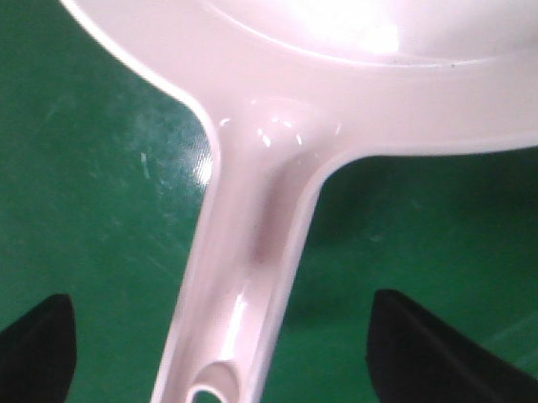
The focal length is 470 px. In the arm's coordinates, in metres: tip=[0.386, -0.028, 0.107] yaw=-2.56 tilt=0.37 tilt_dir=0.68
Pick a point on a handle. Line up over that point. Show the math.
Handle: pixel (257, 211)
Where the gripper would land: (236, 302)
Error right in the picture ≈ 0.003 m
Error up in the picture ≈ 0.024 m
Picture right, in the arm's axes = (cos(yaw), sin(yaw)) = (cos(-2.56), sin(-2.56)) = (-0.836, -0.549)
Picture up, in the arm's axes = (-sin(yaw), cos(yaw)) = (0.549, -0.836)
Move = error right × picture right + error up × picture up = 0.003 × (-0.836, -0.549) + 0.024 × (0.549, -0.836) = (0.011, -0.022) m
New position = tip + move = (0.386, -0.028) + (0.011, -0.022) = (0.397, -0.050) m
Distance to move = √(0.011² + (-0.022)²) = 0.025 m
Lined up before the move (within 0.02 m)? 0.025 ≥ 0.02, so no
